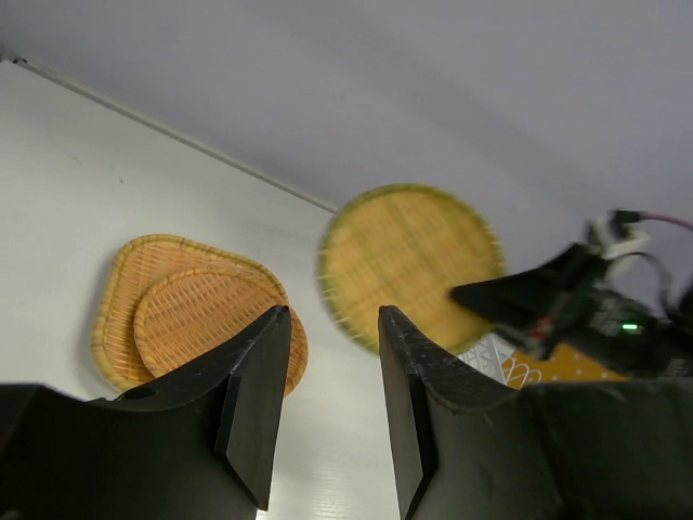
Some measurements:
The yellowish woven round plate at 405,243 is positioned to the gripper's right.
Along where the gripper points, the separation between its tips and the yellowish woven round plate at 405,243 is 18.5cm.
